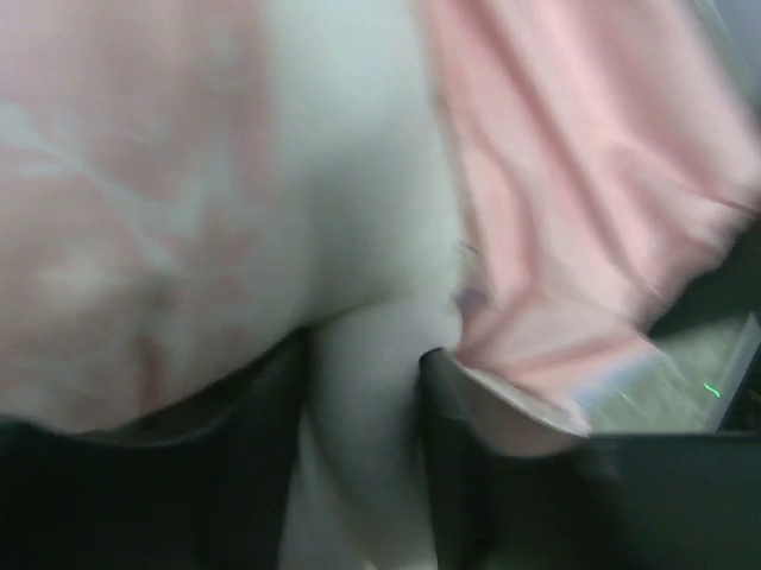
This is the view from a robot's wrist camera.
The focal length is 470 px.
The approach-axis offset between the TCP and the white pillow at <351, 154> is 0.023 m.
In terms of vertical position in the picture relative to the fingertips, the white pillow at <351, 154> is further up.
